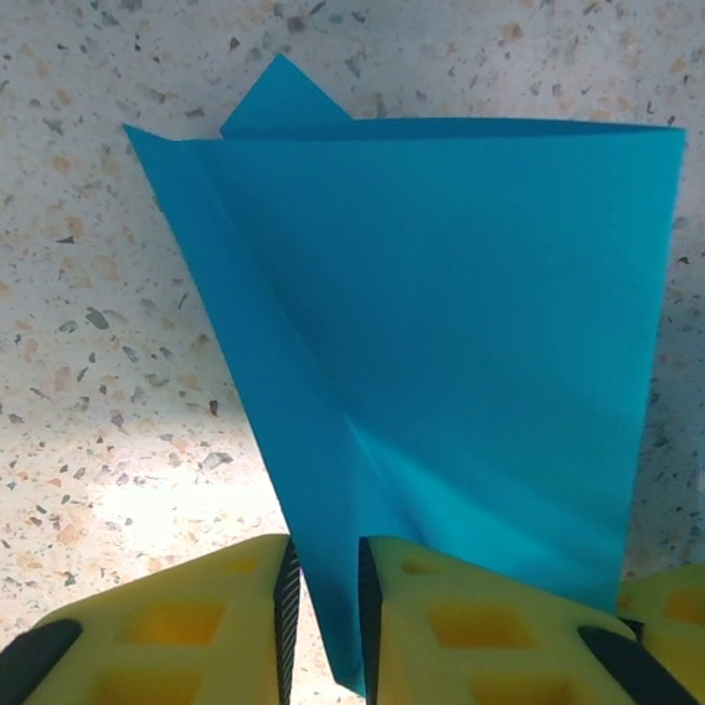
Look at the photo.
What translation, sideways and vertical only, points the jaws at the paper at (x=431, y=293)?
In the wrist camera view, aligning the jaws with the paper takes a move of 18 millimeters to the right and 35 millimeters up.
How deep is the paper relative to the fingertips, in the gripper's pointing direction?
The axial distance from the jaws to the paper is 30 millimeters.
